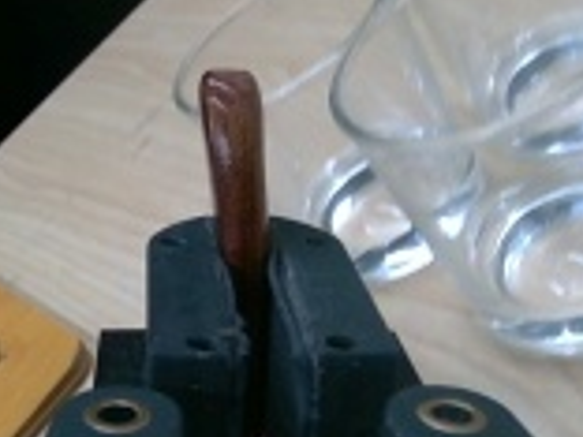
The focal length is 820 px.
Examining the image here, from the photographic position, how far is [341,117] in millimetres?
196

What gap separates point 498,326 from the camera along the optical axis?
0.747 feet

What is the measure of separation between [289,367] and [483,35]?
171 millimetres

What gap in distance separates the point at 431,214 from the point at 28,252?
0.922 feet

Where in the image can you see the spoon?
(237, 155)

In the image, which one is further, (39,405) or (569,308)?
(39,405)

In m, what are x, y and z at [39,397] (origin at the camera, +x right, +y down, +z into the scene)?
(-0.100, 0.071, 0.309)

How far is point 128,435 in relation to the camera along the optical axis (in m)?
0.067

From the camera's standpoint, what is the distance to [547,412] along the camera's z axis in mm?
215

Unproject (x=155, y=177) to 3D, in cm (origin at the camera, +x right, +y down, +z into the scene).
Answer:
(-7.0, -2.1, 40.5)

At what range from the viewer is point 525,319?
0.723ft

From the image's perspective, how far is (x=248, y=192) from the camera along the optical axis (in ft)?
0.325

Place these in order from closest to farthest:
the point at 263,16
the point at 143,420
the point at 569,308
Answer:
the point at 143,420
the point at 569,308
the point at 263,16

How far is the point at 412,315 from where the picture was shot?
259 mm

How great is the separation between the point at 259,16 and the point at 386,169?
10.9 centimetres

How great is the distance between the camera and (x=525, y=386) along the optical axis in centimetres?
22.3

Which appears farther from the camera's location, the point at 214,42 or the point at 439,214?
the point at 214,42

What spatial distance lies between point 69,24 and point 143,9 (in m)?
0.886
